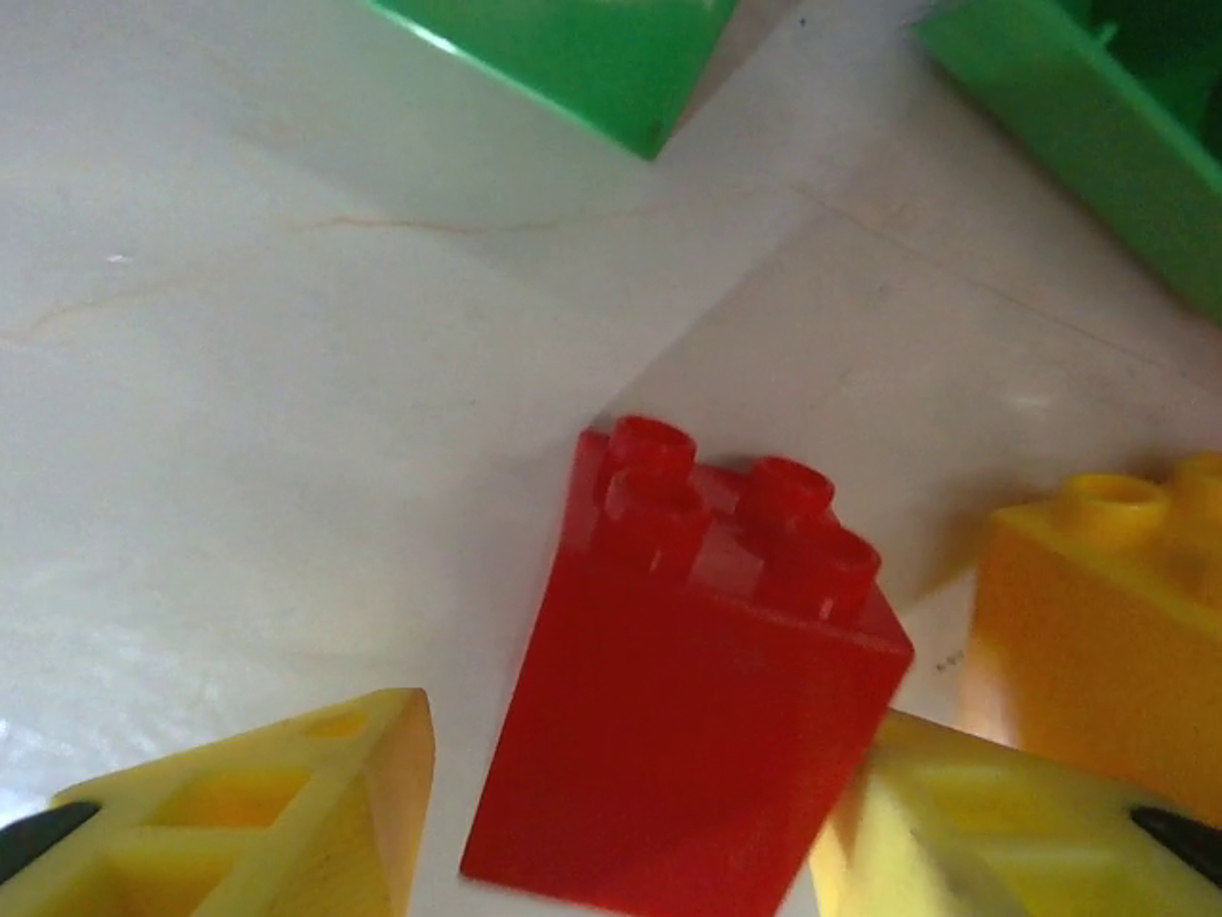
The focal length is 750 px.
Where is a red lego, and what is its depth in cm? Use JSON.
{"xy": [718, 654], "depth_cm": 6.7}
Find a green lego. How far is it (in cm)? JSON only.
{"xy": [1104, 85], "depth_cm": 5.5}
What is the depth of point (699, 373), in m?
0.086
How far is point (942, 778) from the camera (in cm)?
7.0
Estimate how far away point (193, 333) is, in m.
0.086
